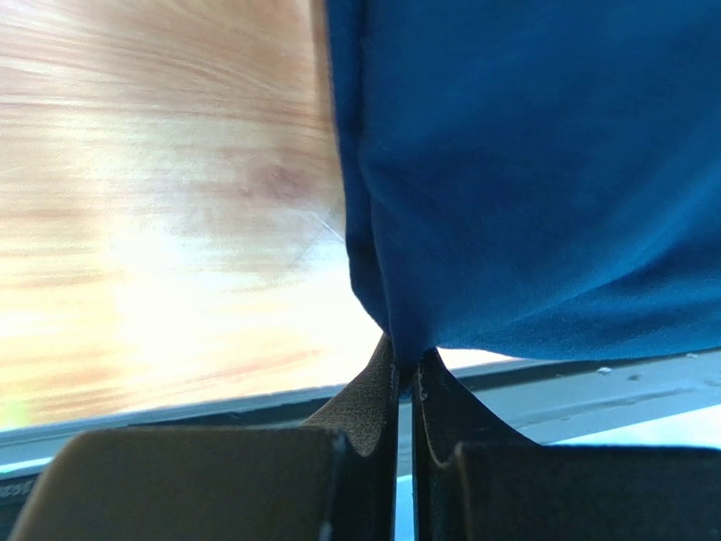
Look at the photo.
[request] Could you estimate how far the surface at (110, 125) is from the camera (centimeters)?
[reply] 10.5
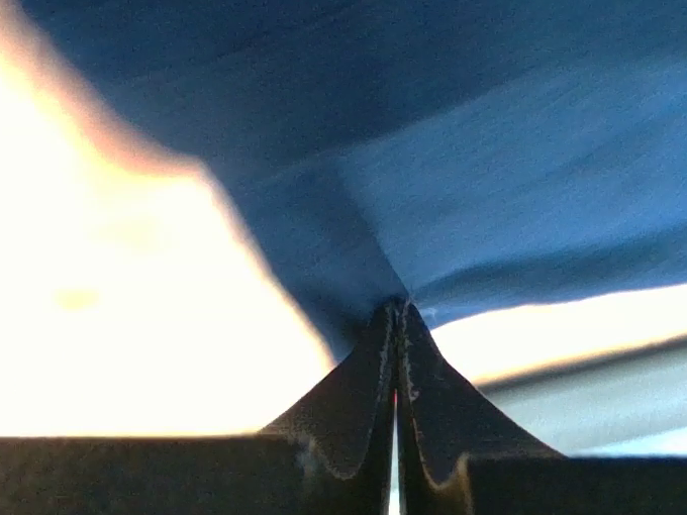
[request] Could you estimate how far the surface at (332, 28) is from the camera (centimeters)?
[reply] 9.9
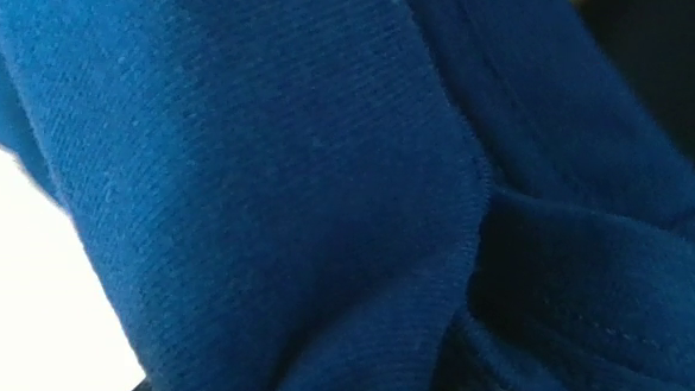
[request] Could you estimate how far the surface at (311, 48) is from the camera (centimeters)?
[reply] 9.8
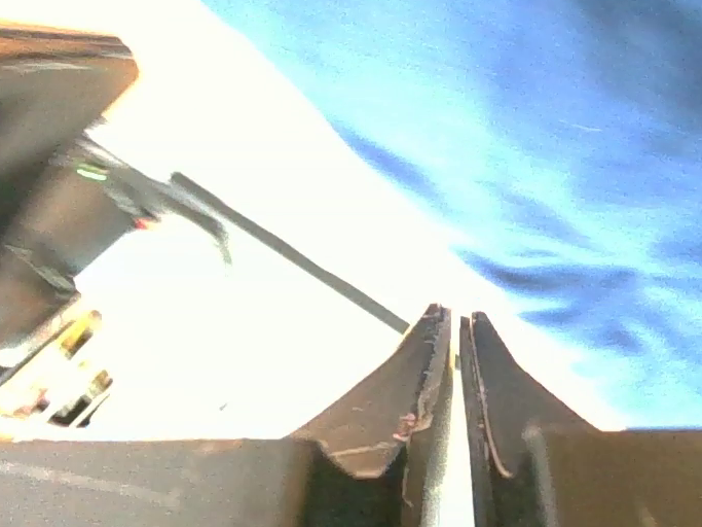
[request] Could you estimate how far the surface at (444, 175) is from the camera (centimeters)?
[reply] 20.4
